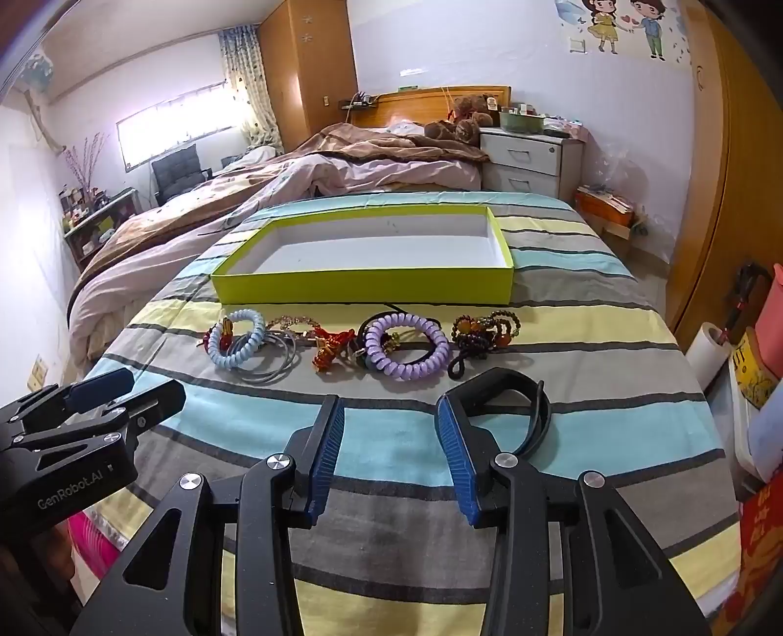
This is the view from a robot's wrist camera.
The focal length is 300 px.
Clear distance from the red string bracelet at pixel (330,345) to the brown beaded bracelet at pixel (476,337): 6.4 centimetres
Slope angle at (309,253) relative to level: 2°
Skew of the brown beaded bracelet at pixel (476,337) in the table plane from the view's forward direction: 71°
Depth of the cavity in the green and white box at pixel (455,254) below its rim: 3.0 centimetres
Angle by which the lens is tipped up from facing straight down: 51°
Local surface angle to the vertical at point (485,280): 2°
